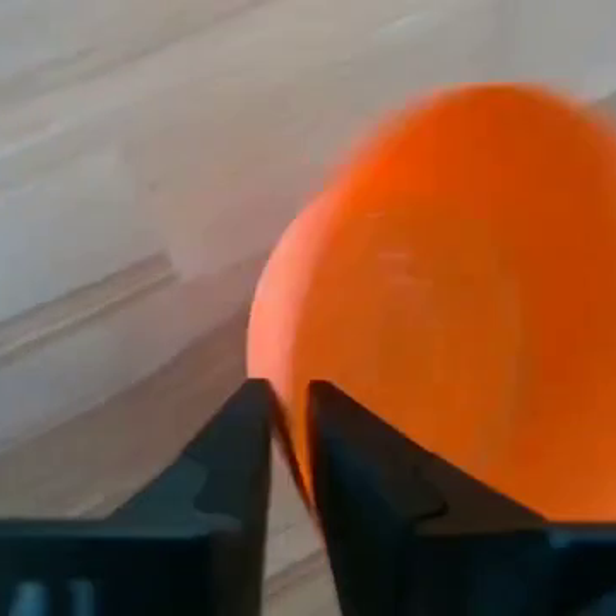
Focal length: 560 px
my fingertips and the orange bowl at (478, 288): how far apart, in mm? Looks like 82 millimetres.
